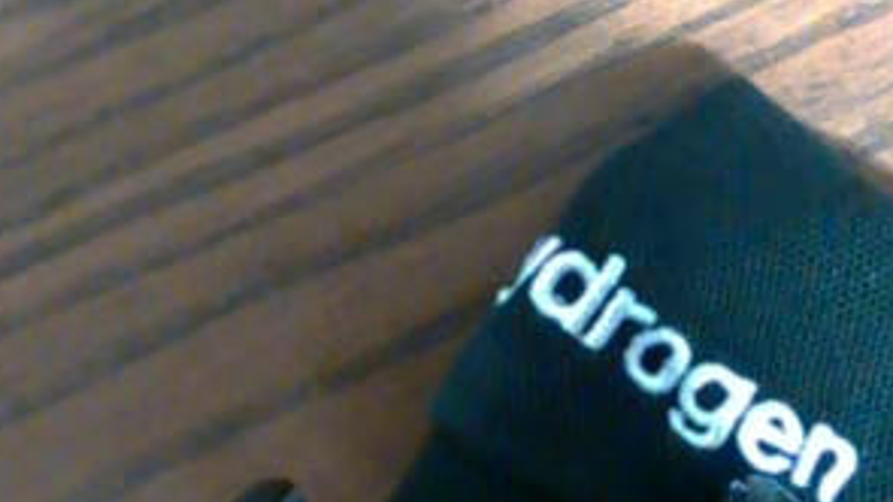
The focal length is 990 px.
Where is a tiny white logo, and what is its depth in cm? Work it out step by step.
Pixel: (588, 303)
Endpoints: (527, 255), (839, 489)
Size in the image = √((839 - 527)² + (489 - 255)²) = 390 px
True size ≈ 3.9 cm
Distance from the camera = focal length · true size / size in the image = 990 · 3.9 / 390 = 9.9 cm
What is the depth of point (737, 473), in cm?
9.9
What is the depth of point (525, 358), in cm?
10.1
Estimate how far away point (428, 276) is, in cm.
11.3
